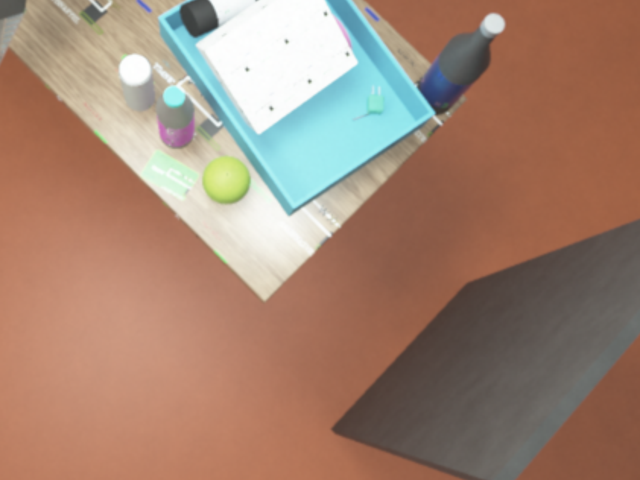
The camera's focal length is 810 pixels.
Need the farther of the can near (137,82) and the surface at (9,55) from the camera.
The surface at (9,55)
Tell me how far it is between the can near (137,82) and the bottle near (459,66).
About 1.7 ft
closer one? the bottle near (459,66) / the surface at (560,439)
The bottle near (459,66)
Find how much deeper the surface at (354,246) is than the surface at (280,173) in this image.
About 2.7 ft
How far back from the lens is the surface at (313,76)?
About 4.4 ft
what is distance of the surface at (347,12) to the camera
About 4.7 ft
